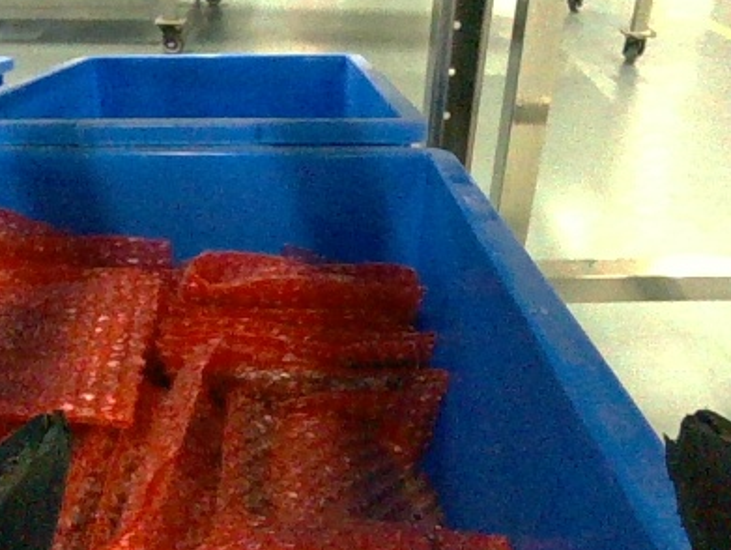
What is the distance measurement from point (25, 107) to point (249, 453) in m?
0.466

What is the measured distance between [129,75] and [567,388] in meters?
0.806

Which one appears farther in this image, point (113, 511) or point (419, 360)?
point (419, 360)

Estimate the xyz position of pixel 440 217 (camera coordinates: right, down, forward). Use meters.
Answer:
(0.041, -0.032, 0.426)

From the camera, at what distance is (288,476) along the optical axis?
332 millimetres

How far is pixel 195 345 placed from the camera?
38.9 cm

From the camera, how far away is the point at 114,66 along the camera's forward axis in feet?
2.931

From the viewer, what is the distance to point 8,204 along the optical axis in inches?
18.77

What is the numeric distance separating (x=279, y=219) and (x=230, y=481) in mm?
221

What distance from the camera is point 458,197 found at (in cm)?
40.5

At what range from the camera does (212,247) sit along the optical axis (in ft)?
1.649

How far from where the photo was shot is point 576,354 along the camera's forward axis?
25.0 cm

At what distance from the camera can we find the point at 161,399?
0.355m

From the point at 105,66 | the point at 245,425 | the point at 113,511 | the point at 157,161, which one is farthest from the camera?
the point at 105,66

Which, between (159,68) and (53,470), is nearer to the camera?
(53,470)

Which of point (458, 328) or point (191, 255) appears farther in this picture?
point (191, 255)

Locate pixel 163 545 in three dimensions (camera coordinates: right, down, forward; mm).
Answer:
(-72, 97, 265)

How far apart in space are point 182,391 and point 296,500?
0.075 meters

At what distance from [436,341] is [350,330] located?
47 millimetres

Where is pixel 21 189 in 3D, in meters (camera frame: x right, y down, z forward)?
(-0.225, -0.056, 0.474)

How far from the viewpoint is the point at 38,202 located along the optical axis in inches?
18.84

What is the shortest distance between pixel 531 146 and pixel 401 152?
32.3 centimetres

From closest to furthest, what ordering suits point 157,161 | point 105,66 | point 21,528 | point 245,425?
point 21,528 < point 245,425 < point 157,161 < point 105,66
